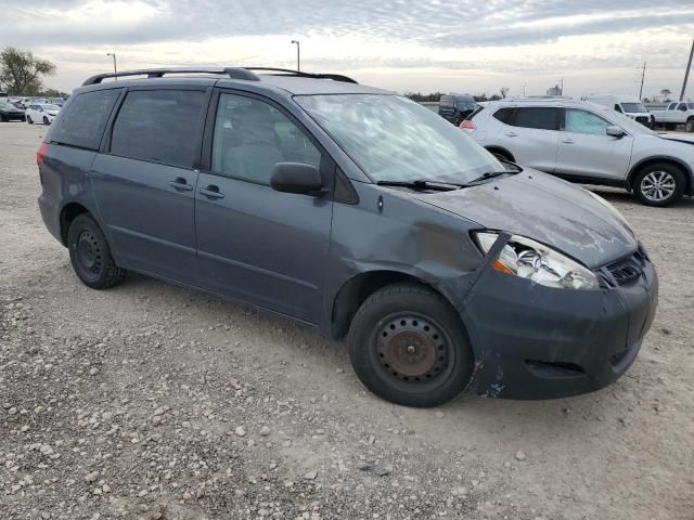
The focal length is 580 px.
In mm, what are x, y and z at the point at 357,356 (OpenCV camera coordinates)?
(57, 534, 3166)

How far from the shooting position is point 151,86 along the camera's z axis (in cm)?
421

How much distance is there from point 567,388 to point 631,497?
518mm

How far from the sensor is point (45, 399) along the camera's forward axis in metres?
3.21

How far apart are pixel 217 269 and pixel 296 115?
1.13 meters

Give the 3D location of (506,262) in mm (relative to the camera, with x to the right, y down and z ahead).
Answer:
(744, 13, 2676)

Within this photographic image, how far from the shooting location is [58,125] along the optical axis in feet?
16.1

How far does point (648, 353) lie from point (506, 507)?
1862mm

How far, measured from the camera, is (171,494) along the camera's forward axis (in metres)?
2.49

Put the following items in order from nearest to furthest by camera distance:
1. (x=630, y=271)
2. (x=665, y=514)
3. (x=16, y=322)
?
1. (x=665, y=514)
2. (x=630, y=271)
3. (x=16, y=322)

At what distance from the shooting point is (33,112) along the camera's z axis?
35031 millimetres

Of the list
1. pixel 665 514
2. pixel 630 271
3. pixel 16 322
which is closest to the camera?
pixel 665 514

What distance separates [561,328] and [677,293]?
281 centimetres

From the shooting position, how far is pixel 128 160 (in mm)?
4215

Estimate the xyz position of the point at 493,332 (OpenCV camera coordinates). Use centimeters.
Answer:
(69, 34, 270)

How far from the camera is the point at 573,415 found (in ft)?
10.2

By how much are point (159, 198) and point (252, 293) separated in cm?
99

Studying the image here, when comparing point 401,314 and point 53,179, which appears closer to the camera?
point 401,314

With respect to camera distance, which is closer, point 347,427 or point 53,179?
point 347,427

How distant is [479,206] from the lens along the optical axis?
9.74ft

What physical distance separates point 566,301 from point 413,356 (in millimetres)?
821

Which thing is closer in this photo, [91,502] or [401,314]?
[91,502]

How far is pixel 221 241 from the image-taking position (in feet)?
11.9
